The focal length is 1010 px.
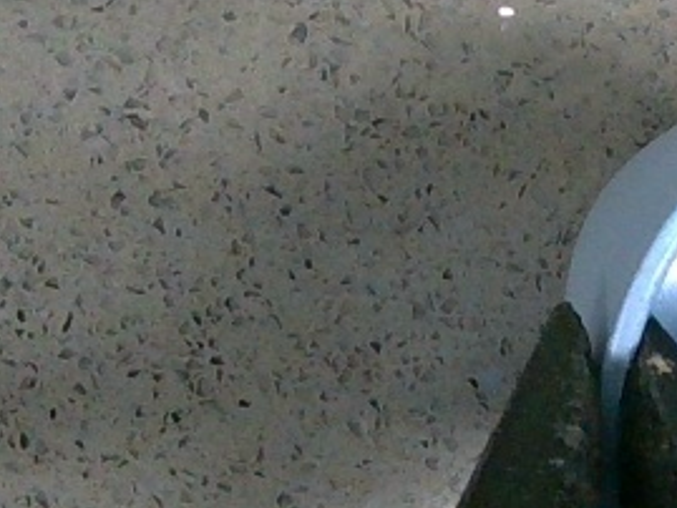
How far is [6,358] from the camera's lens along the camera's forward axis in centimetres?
18.6

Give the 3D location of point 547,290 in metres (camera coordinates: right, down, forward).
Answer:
(0.041, 0.007, 0.194)

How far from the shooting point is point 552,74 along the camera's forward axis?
197 mm

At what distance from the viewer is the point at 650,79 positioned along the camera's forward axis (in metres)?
0.198

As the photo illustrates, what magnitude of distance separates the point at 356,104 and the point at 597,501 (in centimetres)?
12.8

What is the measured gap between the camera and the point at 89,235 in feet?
0.616

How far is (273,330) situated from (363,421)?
2.4 cm

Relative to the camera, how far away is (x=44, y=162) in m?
0.188

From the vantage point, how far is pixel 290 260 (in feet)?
0.625

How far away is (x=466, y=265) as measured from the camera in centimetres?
19.3

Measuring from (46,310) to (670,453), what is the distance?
5.27 inches

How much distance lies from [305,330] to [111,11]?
0.227 feet

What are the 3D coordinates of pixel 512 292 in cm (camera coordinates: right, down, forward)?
(3.4, 0.8, 19.4)

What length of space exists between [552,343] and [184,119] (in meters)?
0.114

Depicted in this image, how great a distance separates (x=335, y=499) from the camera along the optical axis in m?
0.189

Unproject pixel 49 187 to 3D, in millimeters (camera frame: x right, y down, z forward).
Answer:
(-51, -12, 188)

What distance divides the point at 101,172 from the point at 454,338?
71mm

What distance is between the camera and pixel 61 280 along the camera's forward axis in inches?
7.36
